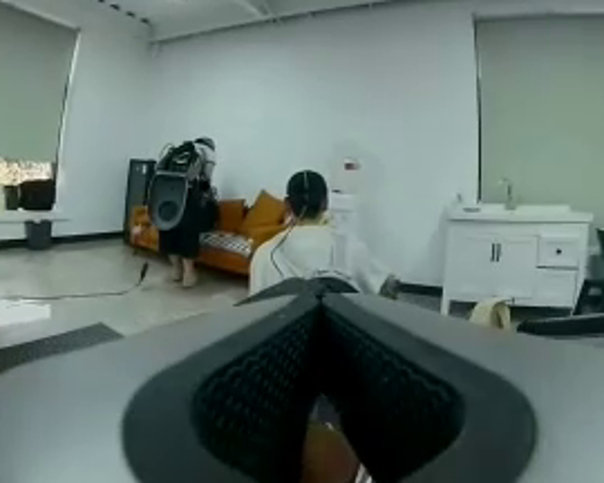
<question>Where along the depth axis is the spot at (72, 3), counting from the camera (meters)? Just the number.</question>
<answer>2.78</answer>
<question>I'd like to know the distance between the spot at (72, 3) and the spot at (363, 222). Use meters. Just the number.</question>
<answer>4.01</answer>
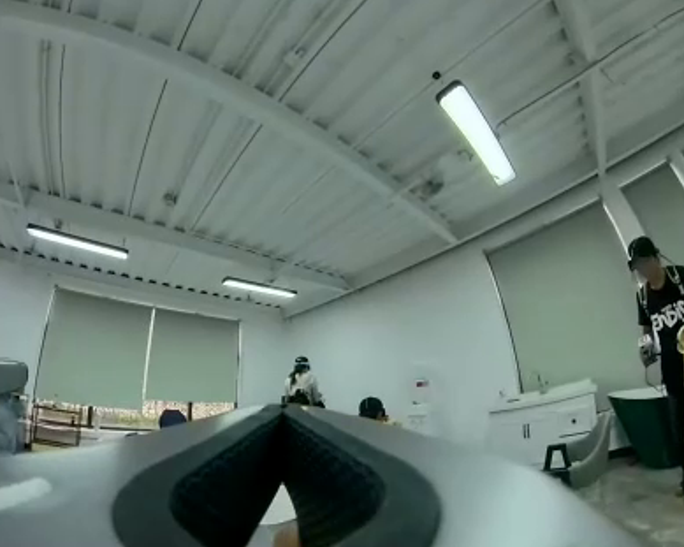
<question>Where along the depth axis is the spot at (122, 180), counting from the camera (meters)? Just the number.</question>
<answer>1.79</answer>
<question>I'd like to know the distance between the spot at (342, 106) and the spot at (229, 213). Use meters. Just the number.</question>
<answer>1.55</answer>
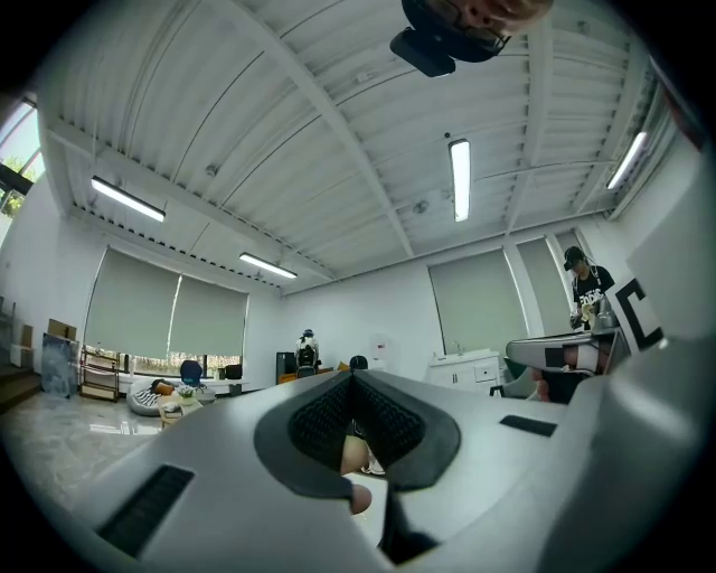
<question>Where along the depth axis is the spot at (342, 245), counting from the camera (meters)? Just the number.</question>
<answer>3.02</answer>
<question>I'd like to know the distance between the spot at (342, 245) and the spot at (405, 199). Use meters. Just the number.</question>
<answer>1.38</answer>
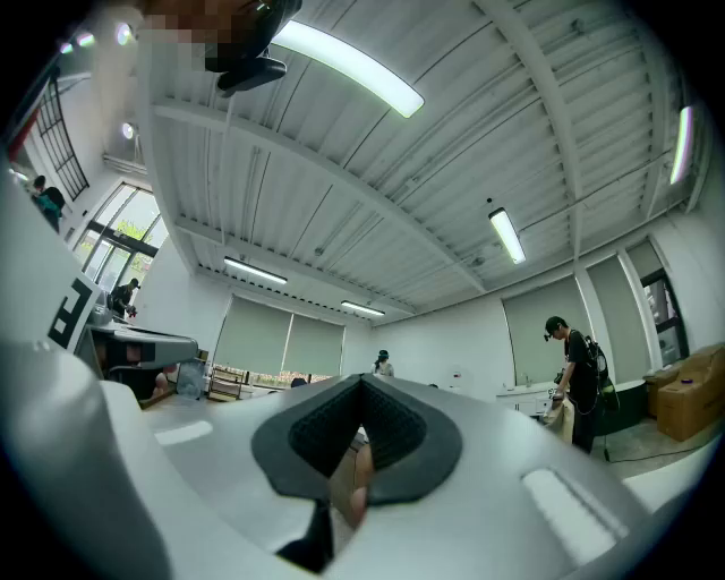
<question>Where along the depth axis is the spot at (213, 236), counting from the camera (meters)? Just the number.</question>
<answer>2.15</answer>
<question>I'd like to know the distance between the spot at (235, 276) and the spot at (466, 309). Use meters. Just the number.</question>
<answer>5.59</answer>
